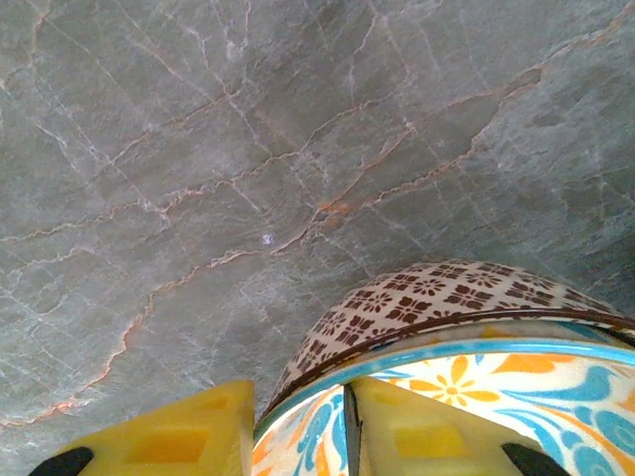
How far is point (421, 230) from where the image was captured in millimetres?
145

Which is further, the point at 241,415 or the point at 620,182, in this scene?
the point at 620,182

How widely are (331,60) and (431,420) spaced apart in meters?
0.093

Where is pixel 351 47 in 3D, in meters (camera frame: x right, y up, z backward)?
(0.009, 0.051, -0.115)

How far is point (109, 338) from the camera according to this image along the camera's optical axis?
172mm

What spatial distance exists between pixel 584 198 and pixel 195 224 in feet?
0.417

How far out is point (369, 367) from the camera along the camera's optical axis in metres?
0.081

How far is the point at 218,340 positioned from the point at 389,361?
10.9 centimetres

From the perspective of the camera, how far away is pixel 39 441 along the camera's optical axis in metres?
0.210

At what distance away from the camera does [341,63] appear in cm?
11.8

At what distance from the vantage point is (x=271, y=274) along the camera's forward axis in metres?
0.155

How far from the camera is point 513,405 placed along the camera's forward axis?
0.481 feet

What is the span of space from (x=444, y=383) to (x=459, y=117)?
0.286 feet

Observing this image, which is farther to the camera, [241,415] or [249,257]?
[249,257]

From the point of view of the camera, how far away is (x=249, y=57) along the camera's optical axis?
4.59 inches

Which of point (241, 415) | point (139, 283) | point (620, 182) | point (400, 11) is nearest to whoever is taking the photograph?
point (241, 415)

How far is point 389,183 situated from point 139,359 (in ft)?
0.417

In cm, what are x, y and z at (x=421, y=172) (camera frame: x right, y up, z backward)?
(3.2, 2.0, -13.4)

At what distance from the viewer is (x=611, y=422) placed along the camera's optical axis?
0.425 ft

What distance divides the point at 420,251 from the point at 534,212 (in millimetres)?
38

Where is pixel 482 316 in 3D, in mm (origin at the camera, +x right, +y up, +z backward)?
(31, -15, -80)

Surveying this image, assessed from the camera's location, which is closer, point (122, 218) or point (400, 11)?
point (400, 11)

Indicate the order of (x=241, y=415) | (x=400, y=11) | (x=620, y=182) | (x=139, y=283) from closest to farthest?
1. (x=241, y=415)
2. (x=400, y=11)
3. (x=620, y=182)
4. (x=139, y=283)
